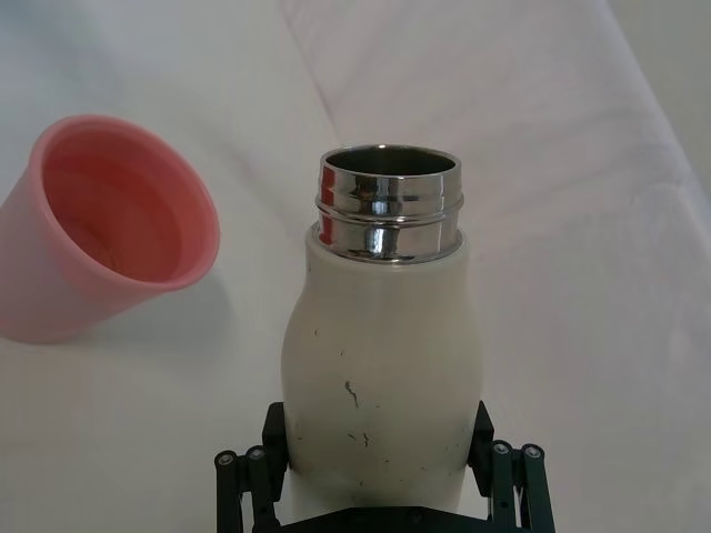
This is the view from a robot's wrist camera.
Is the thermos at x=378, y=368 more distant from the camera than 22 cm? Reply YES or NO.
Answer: NO
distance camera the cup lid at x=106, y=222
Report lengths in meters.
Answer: 0.194 m
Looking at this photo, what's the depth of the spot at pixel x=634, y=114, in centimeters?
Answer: 39.0 cm
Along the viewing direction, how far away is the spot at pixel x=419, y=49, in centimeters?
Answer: 47.1 cm
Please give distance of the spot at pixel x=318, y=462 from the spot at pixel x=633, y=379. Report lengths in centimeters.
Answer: 39.5 cm
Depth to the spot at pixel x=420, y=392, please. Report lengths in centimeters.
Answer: 12.6 cm
